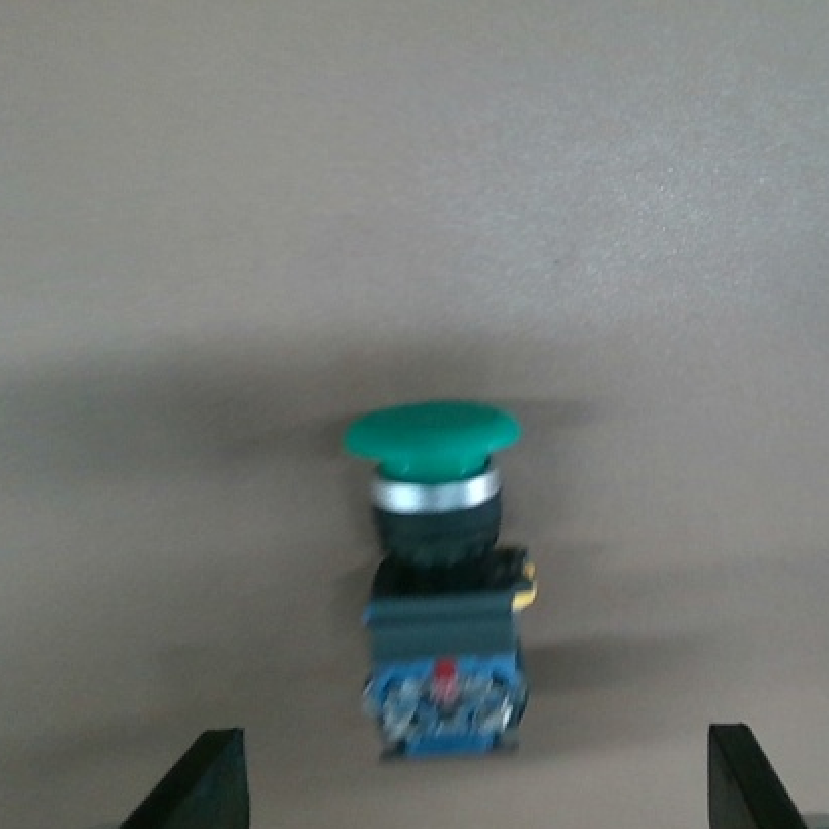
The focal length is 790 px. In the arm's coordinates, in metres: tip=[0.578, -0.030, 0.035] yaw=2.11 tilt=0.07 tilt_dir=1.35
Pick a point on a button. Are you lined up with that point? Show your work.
Button: at (444, 596)
Going straight down, the gripper lands at: (478, 696)
Gap right in the picture ~ -0.007 m
Gap up in the picture ~ 0.024 m
Picture right, in the arm's axes = (cos(yaw), sin(yaw)) = (cos(2.11), sin(2.11)) = (-0.513, 0.858)
Picture up, in the arm's axes = (-sin(yaw), cos(yaw)) = (-0.858, -0.513)
Move = gap right * picture right + gap up * picture up = -0.007 * (-0.513, 0.858) + 0.024 * (-0.858, -0.513) = (-0.017, -0.018) m
New position = tip + move = (0.578, -0.030) + (-0.017, -0.018) = (0.561, -0.048) m
Length of the move = sqrt((-0.017)**2 + (-0.018)**2) = 0.025 m
Lined up (within 0.02 m)? 0.025 >= 0.02, so no
